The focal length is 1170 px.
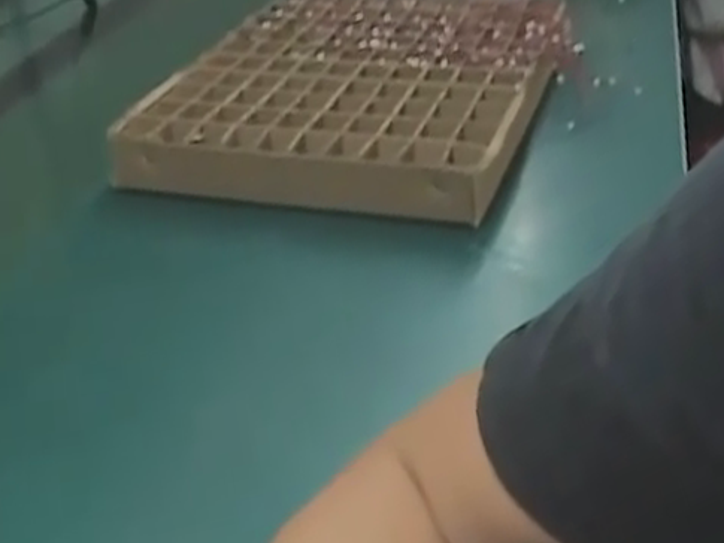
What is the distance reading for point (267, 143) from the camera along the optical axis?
83.5cm

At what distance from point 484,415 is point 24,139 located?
0.853 metres

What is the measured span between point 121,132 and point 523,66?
330 mm

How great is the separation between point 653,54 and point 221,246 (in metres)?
0.459

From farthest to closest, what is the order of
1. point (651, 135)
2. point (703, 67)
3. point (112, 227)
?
point (703, 67), point (651, 135), point (112, 227)

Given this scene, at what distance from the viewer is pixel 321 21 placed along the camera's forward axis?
43.19 inches

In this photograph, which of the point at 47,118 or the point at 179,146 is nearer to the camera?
the point at 179,146

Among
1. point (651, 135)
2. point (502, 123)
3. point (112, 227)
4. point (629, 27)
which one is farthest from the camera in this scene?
point (629, 27)

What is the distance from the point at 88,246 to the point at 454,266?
0.244m

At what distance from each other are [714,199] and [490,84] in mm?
597

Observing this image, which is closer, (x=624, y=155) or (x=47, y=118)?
(x=624, y=155)

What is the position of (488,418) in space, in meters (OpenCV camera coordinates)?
(0.044, 0.051, 0.404)

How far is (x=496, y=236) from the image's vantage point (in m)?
0.794

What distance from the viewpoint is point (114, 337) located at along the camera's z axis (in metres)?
0.721

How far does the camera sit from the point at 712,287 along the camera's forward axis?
0.333 m

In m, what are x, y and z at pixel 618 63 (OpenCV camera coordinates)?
(0.220, -0.179, 1.011)

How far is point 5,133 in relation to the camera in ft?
3.658

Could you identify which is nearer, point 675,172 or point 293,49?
point 675,172

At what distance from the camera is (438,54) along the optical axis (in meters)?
0.992

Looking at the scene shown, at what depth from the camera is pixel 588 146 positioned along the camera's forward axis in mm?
916

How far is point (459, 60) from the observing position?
981 mm

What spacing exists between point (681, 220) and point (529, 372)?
7.8cm

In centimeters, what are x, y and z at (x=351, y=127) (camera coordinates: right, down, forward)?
(-0.8, -10.5, 85.5)
